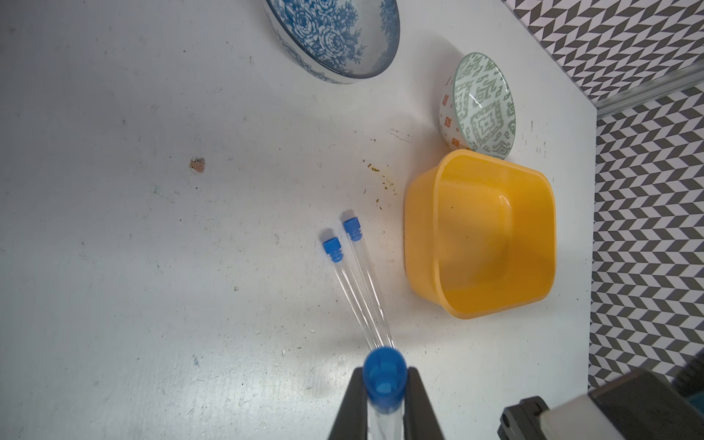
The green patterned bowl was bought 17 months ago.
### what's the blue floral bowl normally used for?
It's normally used for serving or holding food.

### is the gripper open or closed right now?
Closed on a blue-capped tube

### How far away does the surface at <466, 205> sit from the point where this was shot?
14.2in.

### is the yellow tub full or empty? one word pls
Empty

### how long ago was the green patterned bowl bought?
The green patterned bowl was bought 17 months ago.

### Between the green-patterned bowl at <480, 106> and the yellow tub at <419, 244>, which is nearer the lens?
The yellow tub.

